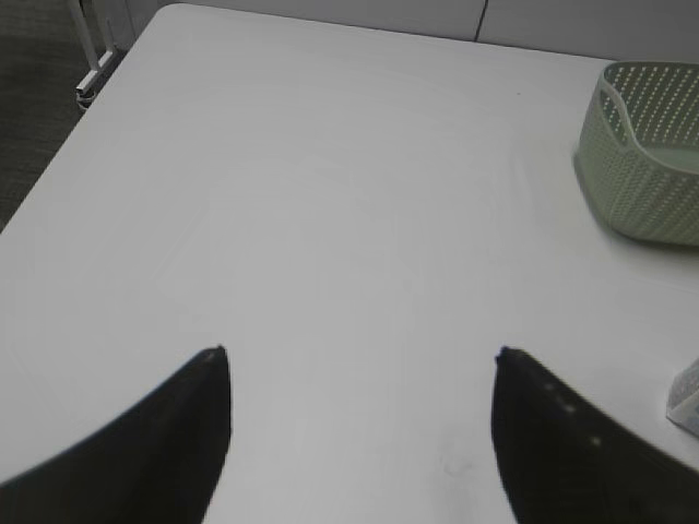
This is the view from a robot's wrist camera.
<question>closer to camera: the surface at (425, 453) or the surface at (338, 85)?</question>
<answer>the surface at (425, 453)</answer>
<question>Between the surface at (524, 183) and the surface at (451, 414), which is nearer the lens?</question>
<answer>the surface at (451, 414)</answer>
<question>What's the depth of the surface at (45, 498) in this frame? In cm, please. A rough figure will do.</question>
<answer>7 cm</answer>
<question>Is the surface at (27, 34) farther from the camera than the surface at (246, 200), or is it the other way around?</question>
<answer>the surface at (27, 34)</answer>
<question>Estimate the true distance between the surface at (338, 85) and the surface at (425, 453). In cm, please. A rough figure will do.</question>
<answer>40 cm</answer>
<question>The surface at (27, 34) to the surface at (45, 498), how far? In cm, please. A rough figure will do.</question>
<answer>224 cm</answer>
